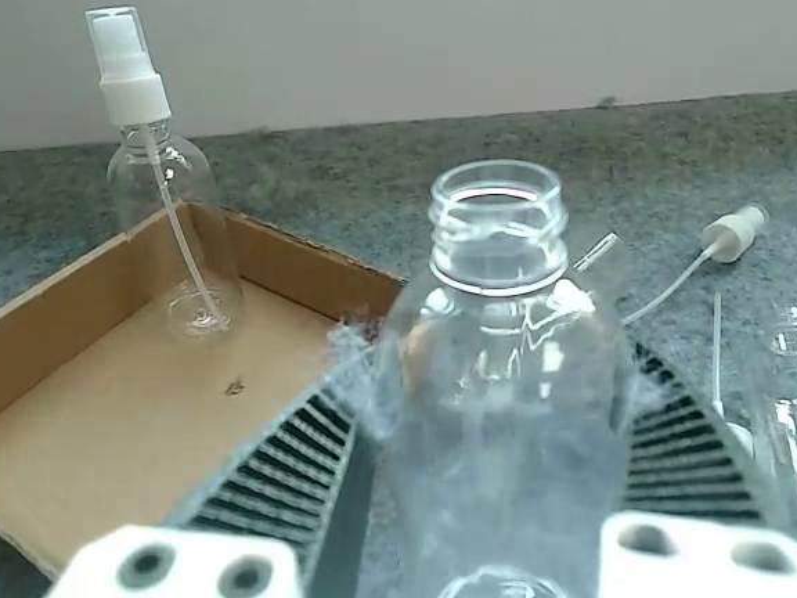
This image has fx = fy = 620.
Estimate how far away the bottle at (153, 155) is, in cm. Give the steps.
Physical size: about 14.8 cm
Edge pixels: (115, 9), (203, 341)
Size in the image = sqrt((203 - 115)^2 + (341 - 9)^2) = 343 px
Depth = focal length * physical size / size in the image = 620 * 14.8 / 343 = 26.8 cm
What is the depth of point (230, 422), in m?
0.263
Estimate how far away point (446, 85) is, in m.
0.461
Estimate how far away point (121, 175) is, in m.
0.248
